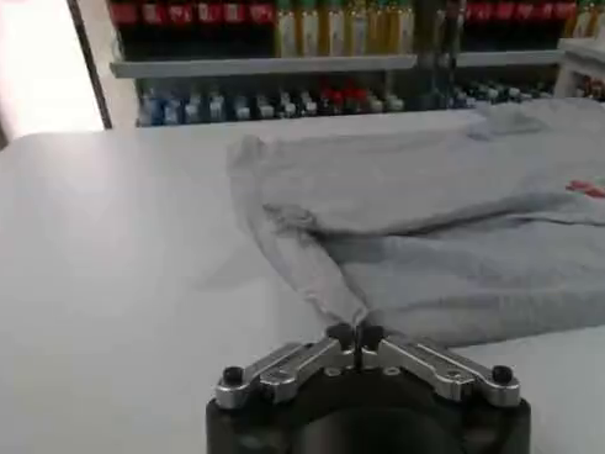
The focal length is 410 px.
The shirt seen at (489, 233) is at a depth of 306 mm.
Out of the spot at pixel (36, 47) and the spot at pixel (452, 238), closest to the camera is the spot at pixel (452, 238).
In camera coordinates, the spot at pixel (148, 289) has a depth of 268 mm.
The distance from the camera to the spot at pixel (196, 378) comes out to 209 mm.
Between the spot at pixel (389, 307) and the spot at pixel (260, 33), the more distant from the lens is the spot at pixel (260, 33).
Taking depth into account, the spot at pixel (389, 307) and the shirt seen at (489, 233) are 130 mm apart.
